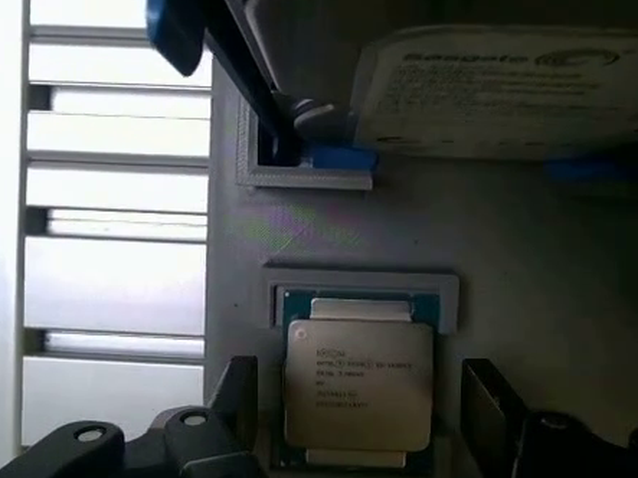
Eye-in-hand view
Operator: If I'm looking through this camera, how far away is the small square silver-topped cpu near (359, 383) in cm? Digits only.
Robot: 16.0
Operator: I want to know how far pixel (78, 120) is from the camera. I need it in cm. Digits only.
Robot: 17.7
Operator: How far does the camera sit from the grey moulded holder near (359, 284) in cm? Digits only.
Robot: 16.2
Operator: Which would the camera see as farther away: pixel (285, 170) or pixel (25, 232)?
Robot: pixel (25, 232)
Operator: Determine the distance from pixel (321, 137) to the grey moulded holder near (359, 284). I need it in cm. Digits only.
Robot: 5.0
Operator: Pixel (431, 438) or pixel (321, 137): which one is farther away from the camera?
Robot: pixel (431, 438)
